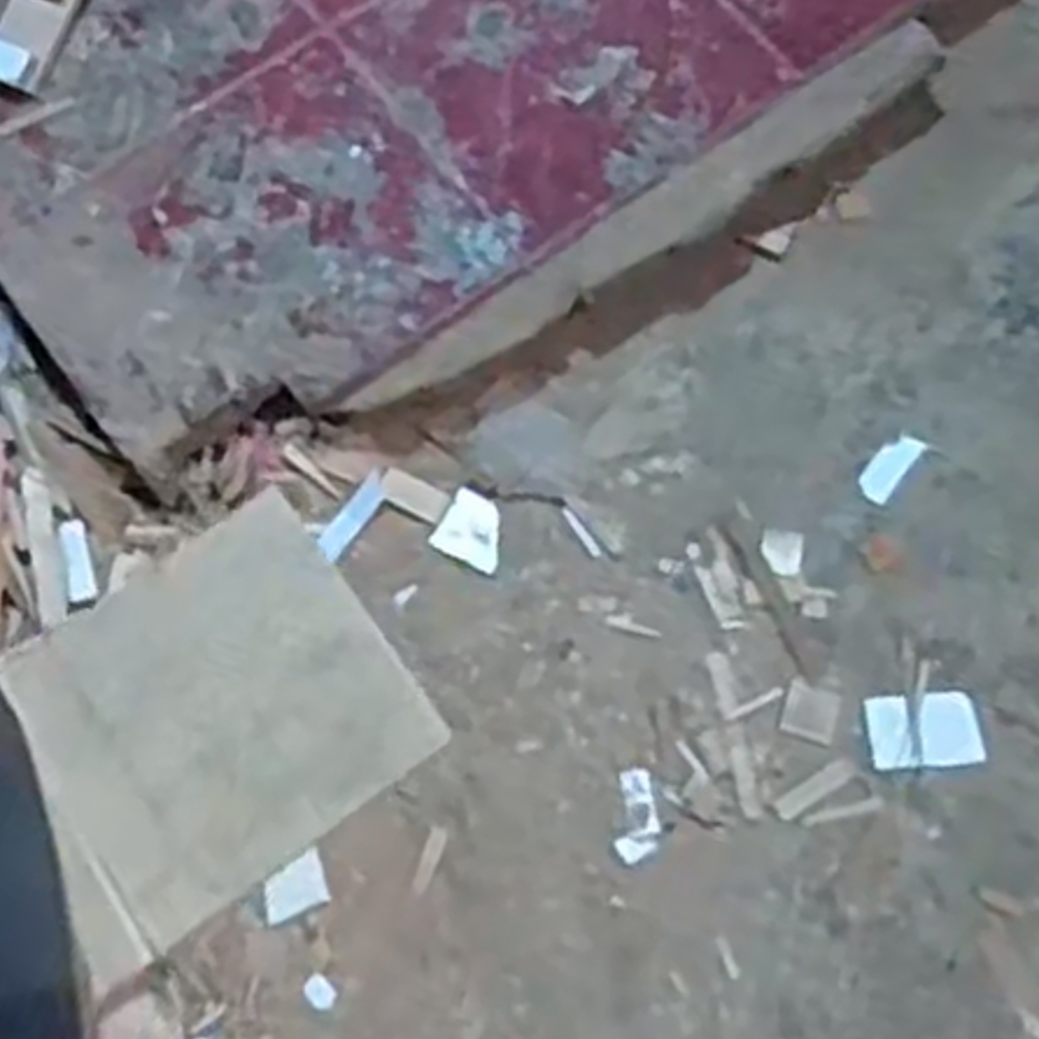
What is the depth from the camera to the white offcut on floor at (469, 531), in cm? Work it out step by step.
Opposite edges: (433, 530), (498, 566)
True size across the line of sight ≈ 6.4 cm
Apparent size = sqrt((498 - 433)^2 + (566 - 530)^2) = 74 px
Focal length ≈ 1480 px
Distance = focal length * true size / apparent size = 1480 * 6.4 / 74 = 128.0 cm
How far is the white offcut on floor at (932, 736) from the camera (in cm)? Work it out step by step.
Opposite edges: (867, 736), (980, 727)
True size across the line of sight ≈ 9.3 cm
Apparent size = sqrt((980 - 867)^2 + (736 - 727)^2) = 113 px
Distance = focal length * true size / apparent size = 1480 * 9.3 / 113 = 121.8 cm
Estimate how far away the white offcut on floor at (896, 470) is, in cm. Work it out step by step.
Opposite edges: (913, 437), (865, 499)
True size across the line of sight ≈ 6.9 cm
Apparent size = sqrt((913 - 865)^2 + (499 - 437)^2) = 78 px
Distance = focal length * true size / apparent size = 1480 * 6.9 / 78 = 130.9 cm
